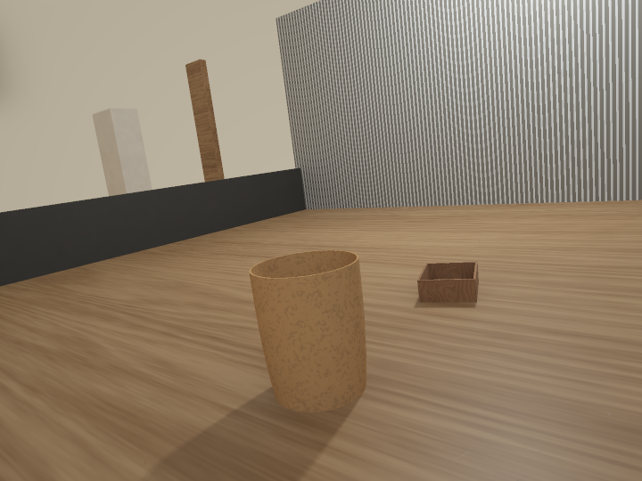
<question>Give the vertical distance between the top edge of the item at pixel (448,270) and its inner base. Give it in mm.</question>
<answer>20</answer>
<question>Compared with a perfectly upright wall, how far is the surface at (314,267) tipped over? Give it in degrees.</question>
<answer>0</answer>
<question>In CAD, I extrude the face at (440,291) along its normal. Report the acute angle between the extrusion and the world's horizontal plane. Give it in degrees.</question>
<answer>0</answer>
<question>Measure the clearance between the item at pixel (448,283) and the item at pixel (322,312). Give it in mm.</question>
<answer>112</answer>
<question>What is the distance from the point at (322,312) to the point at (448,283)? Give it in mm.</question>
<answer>210</answer>
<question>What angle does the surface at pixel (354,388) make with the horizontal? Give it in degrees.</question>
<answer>83</answer>
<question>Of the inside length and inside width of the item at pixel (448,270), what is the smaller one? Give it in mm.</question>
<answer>49</answer>
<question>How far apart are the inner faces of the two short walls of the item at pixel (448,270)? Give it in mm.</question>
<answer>61</answer>
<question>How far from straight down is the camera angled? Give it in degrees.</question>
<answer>80</answer>
